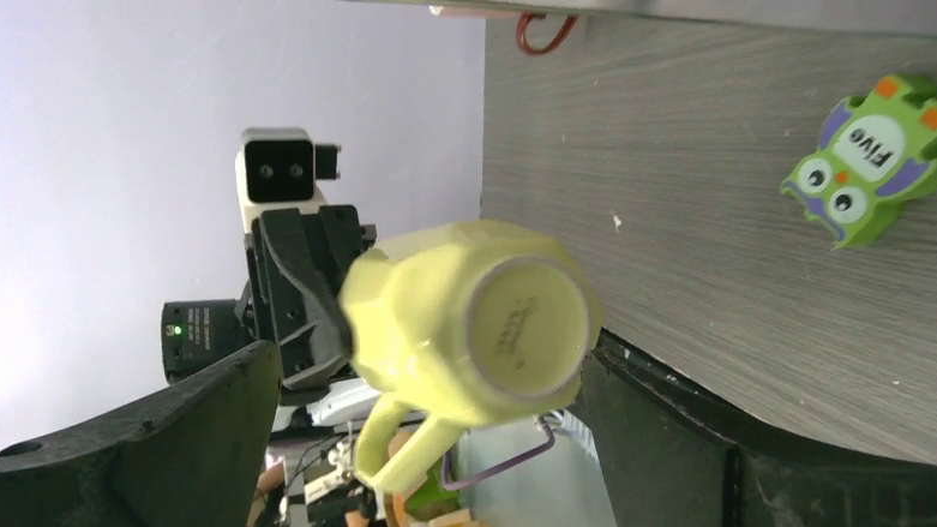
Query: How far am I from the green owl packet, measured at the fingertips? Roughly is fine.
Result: 23 centimeters.
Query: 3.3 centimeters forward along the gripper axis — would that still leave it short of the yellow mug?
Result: No.
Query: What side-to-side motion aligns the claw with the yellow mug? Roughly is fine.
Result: Right: 1 centimeter.
